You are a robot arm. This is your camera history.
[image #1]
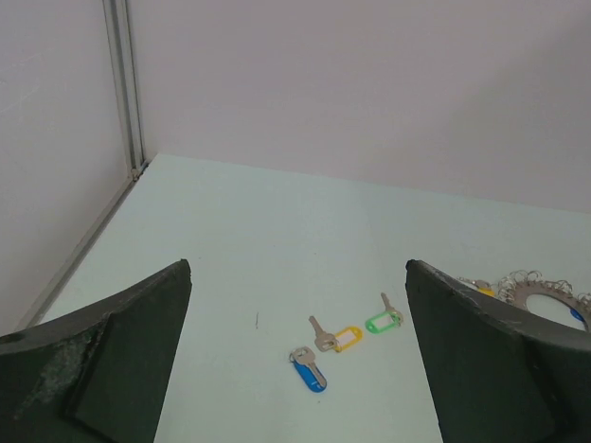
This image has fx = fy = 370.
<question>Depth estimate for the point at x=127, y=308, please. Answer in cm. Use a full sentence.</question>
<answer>Relative to the camera, the point at x=127, y=308 sits at a depth of 9.7 centimetres.</answer>
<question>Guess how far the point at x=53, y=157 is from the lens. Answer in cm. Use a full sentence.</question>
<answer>The picture puts the point at x=53, y=157 at a depth of 48.8 centimetres.</answer>
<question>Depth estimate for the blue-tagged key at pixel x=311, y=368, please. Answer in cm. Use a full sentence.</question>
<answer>The distance between the lens and the blue-tagged key at pixel x=311, y=368 is 41.5 centimetres.</answer>
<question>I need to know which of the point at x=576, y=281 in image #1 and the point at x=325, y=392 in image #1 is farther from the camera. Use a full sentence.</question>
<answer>As for the point at x=576, y=281 in image #1 and the point at x=325, y=392 in image #1, the farther away is the point at x=576, y=281 in image #1.</answer>
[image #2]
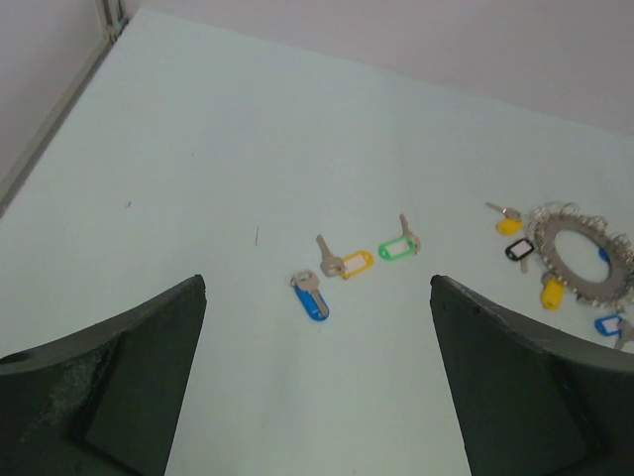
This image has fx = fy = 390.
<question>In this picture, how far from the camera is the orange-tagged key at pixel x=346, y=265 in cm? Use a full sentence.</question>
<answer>The range from the camera to the orange-tagged key at pixel x=346, y=265 is 43.0 centimetres.</answer>
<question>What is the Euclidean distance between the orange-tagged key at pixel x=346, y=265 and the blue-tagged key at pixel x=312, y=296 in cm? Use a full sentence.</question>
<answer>The Euclidean distance from the orange-tagged key at pixel x=346, y=265 to the blue-tagged key at pixel x=312, y=296 measures 5.8 centimetres.</answer>
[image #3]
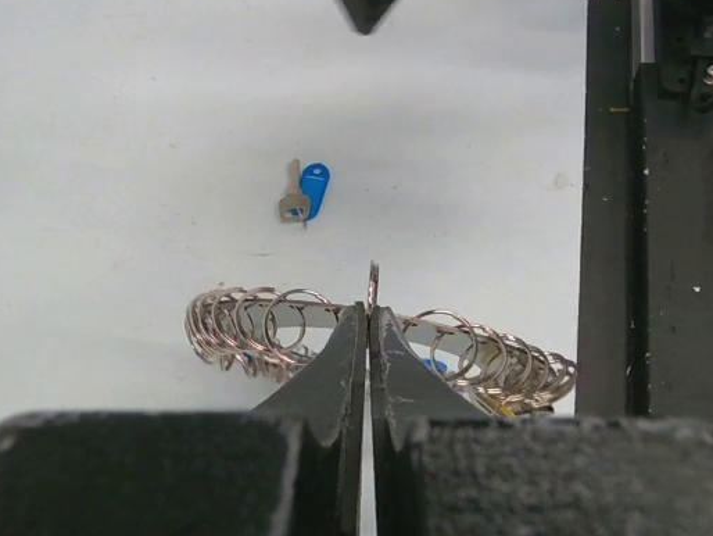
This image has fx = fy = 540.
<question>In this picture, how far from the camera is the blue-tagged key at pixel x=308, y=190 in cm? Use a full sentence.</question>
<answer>The picture puts the blue-tagged key at pixel x=308, y=190 at a depth of 41.1 centimetres.</answer>
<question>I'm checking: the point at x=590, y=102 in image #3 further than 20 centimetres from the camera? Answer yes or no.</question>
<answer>yes</answer>
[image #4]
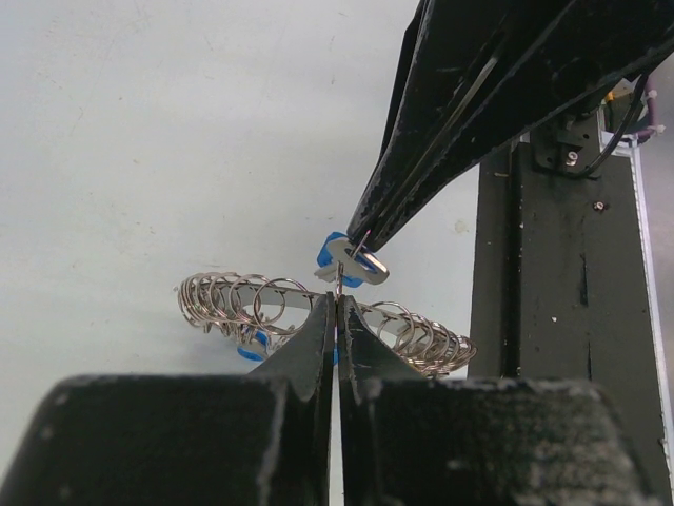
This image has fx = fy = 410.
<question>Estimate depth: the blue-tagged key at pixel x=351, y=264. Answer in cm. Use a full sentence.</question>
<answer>The depth of the blue-tagged key at pixel x=351, y=264 is 15.3 centimetres.</answer>
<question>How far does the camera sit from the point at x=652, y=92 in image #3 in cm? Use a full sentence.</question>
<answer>The camera is separated from the point at x=652, y=92 in image #3 by 40.2 centimetres.</answer>
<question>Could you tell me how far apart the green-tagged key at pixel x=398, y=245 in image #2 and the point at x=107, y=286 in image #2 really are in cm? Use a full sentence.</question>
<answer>The actual distance between the green-tagged key at pixel x=398, y=245 in image #2 and the point at x=107, y=286 in image #2 is close to 31.2 centimetres.</answer>
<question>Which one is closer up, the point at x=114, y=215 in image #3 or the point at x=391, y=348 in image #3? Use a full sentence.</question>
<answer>Of the point at x=391, y=348 in image #3 and the point at x=114, y=215 in image #3, the one nearer the lens is the point at x=391, y=348 in image #3.</answer>
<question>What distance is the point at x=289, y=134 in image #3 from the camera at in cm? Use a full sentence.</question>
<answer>The camera depth at the point at x=289, y=134 in image #3 is 43.6 centimetres.</answer>
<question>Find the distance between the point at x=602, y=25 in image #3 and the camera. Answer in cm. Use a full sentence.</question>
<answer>Judging by eye, the point at x=602, y=25 in image #3 is 44.2 centimetres from the camera.</answer>
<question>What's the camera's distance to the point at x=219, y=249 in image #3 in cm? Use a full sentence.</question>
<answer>Relative to the camera, the point at x=219, y=249 in image #3 sits at a depth of 40.8 centimetres.</answer>
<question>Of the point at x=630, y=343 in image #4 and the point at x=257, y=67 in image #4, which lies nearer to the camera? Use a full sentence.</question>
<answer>Between the point at x=257, y=67 in image #4 and the point at x=630, y=343 in image #4, the nearer to the camera turns out to be the point at x=630, y=343 in image #4.</answer>
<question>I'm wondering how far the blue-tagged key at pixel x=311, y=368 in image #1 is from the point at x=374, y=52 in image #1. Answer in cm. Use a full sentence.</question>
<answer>Between the point at x=374, y=52 in image #1 and the blue-tagged key at pixel x=311, y=368 in image #1, the distance is 50.8 centimetres.</answer>
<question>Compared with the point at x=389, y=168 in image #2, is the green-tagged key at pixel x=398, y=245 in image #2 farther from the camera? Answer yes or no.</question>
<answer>no</answer>
